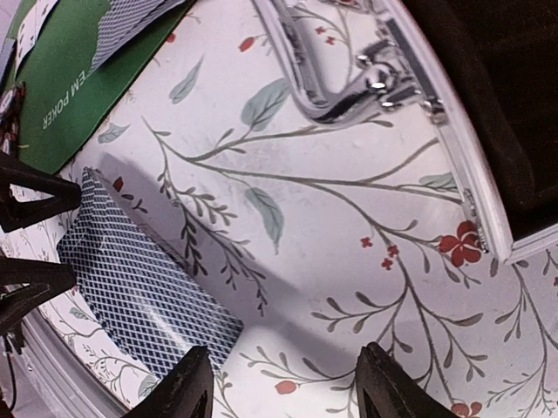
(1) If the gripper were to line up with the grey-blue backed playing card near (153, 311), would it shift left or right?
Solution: left
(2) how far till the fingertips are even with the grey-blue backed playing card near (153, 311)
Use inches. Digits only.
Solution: 1.0
